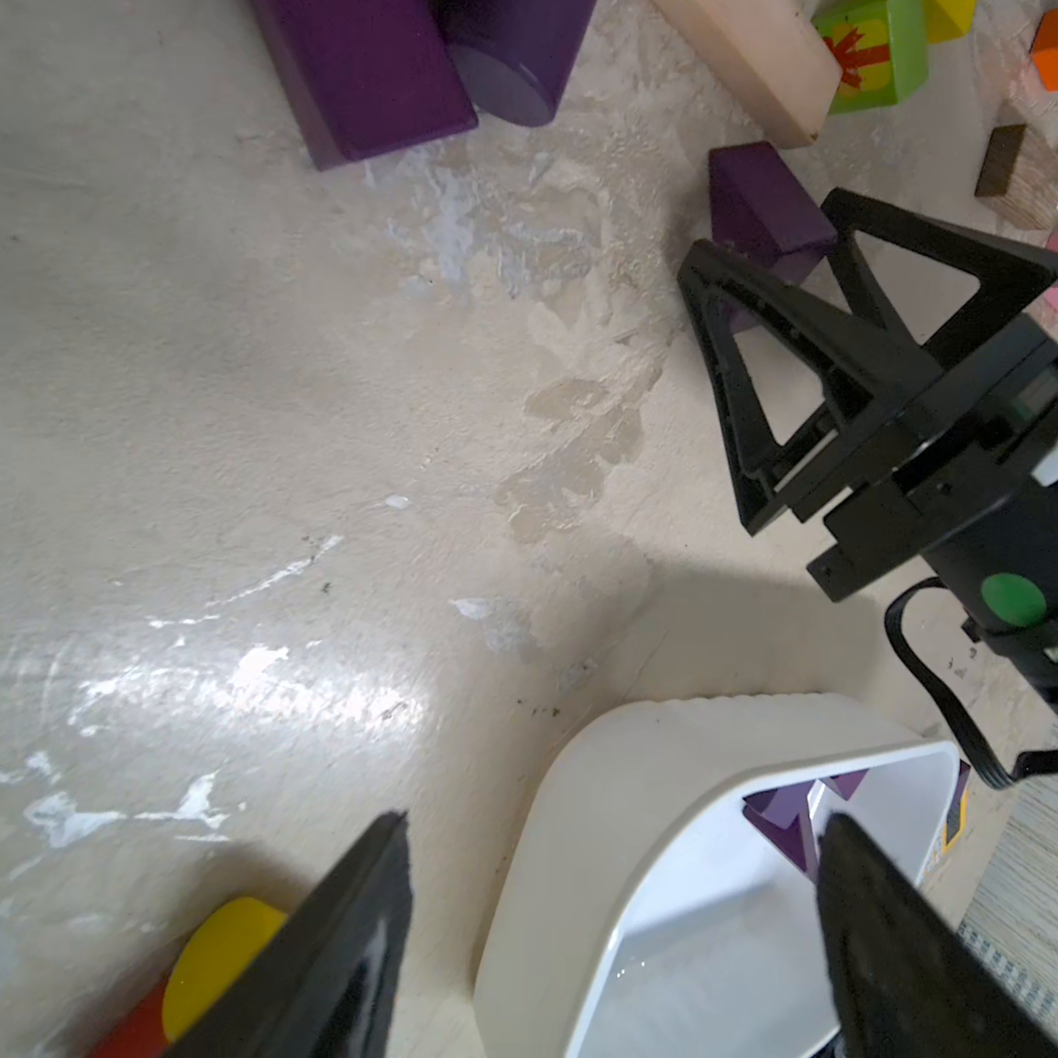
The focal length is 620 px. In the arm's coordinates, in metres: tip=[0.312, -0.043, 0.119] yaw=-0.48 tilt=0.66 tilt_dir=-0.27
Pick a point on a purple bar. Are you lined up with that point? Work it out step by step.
Purple bar: at (362, 62)
Spot straight below the gripper: (395, 580)
Error right in the picture ≈ 0.000 m
Error up in the picture ≈ 0.111 m
Picture right, in the arm's axes = (cos(yaw), sin(yaw)) = (cos(-0.48), sin(-0.48)) = (0.887, -0.462)
Picture up, in the arm's axes = (-sin(yaw), cos(yaw)) = (0.462, 0.887)
Move = error right * picture right + error up * picture up = 0.000 * (0.887, -0.462) + 0.111 * (0.462, 0.887) = (0.051, 0.098) m
Target = tip + move = (0.312, -0.043) + (0.051, 0.098) = (0.363, 0.055) m
Length of the move = sqrt(0.051^2 + 0.098^2) = 0.110 m
Lined up (within 0.02 m)? 0.110 >= 0.02, so no
